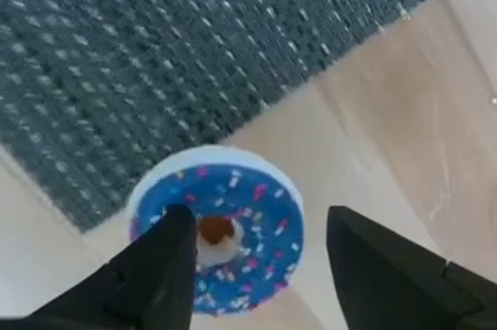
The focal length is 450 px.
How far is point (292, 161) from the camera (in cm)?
12.8
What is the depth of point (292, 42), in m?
0.117
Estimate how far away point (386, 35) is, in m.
0.117
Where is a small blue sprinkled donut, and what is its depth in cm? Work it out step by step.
Pixel: (253, 257)
Endpoints: (164, 159), (281, 289)
Apparent span = √((281 - 164)² + (289 - 159)²) = 175 px
Real span ≈ 4.5 cm
Depth = focal length · real span / apparent span = 450 · 4.5 / 175 = 11.6 cm
